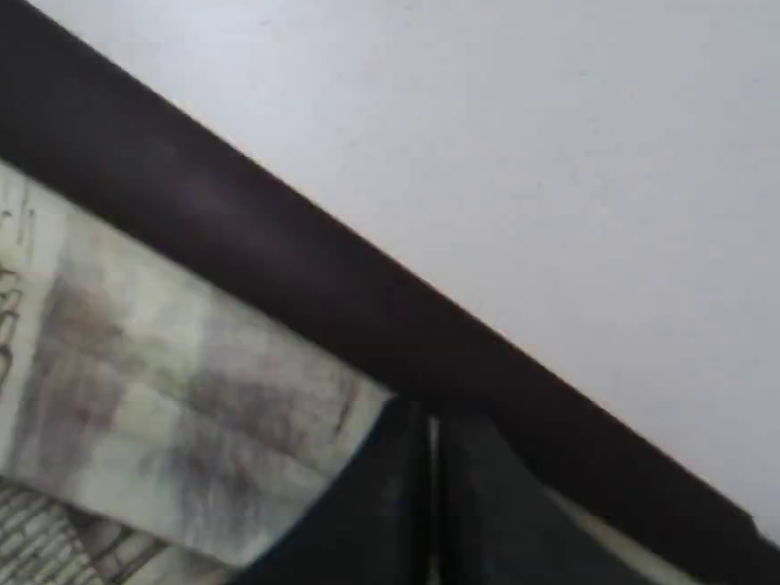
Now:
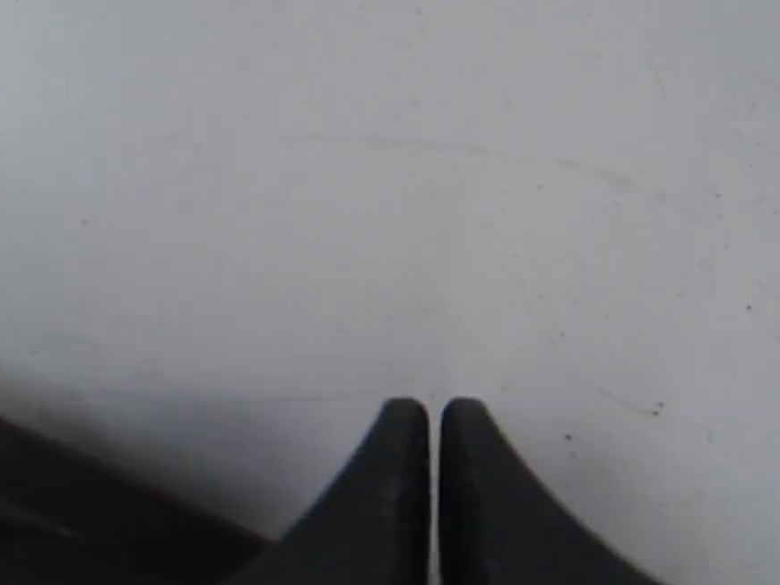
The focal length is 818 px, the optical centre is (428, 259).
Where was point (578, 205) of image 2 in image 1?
out of view
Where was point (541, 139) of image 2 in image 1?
out of view
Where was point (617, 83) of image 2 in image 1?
out of view
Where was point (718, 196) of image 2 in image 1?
out of view
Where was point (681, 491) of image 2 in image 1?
out of view
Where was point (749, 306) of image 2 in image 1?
out of view
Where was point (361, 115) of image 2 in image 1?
out of view
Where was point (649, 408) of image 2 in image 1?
out of view
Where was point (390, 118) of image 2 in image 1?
out of view
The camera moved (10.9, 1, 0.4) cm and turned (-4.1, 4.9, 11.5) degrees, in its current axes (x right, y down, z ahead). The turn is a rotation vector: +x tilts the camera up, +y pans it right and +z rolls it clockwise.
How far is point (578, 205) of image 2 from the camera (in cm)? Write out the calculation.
Match in image 1: out of view, so can't triangulate
Estimated depth ≈ 13.6 cm
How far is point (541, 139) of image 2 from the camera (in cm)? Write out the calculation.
Match in image 1: out of view, so can't triangulate
Estimated depth ≈ 13.6 cm
